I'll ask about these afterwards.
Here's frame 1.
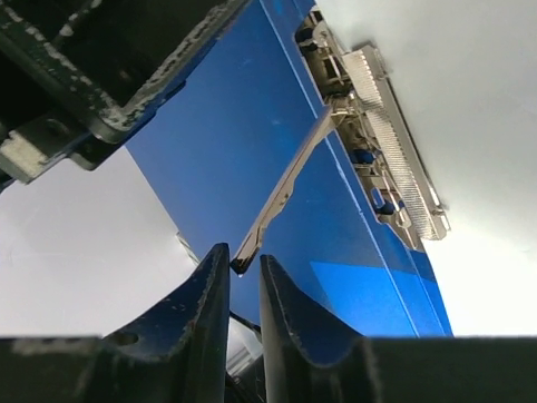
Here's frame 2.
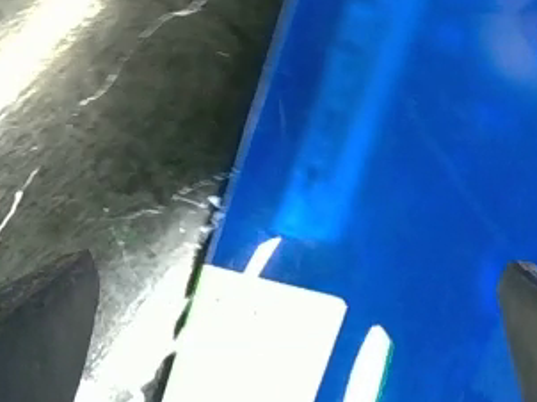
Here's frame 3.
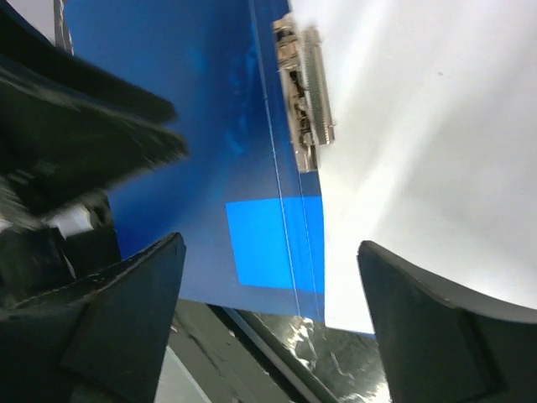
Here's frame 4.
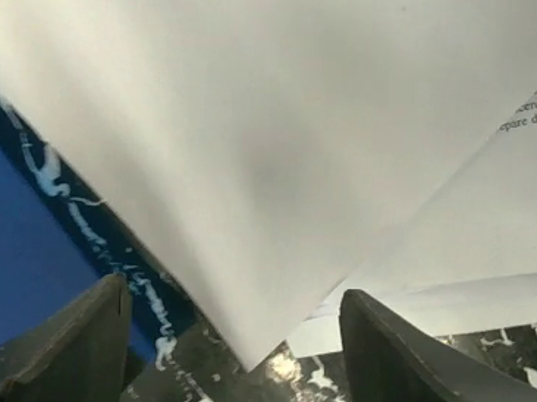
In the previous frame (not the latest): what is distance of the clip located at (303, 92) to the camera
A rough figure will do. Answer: 20 centimeters.
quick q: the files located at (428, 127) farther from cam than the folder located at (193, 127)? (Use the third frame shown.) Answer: Nope.
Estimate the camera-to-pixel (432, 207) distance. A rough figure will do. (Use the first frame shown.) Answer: 15 centimeters.
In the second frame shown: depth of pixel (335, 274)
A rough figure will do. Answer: 26 centimeters.
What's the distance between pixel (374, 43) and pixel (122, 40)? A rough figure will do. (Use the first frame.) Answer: 7 centimeters.
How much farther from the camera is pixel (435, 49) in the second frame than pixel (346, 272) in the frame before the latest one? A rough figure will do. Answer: 4 centimeters.
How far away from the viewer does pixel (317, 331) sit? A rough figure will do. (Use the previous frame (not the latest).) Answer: 25 centimeters.
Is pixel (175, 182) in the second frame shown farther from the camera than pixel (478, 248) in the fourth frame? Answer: Yep.
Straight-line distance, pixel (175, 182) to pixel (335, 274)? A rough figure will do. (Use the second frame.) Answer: 7 centimeters.
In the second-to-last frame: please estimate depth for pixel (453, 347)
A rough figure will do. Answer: 7 centimeters.
